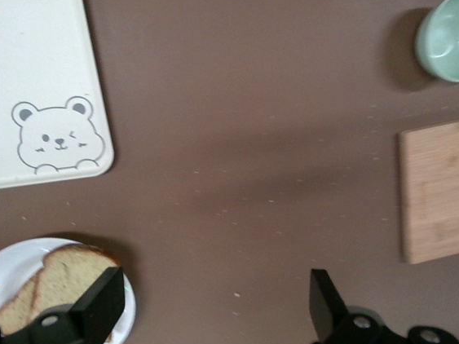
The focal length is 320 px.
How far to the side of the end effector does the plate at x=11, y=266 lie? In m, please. 0.317 m to the left
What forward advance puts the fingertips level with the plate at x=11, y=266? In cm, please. about 27.8 cm
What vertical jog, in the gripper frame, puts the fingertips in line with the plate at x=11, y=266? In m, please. 0.124 m down
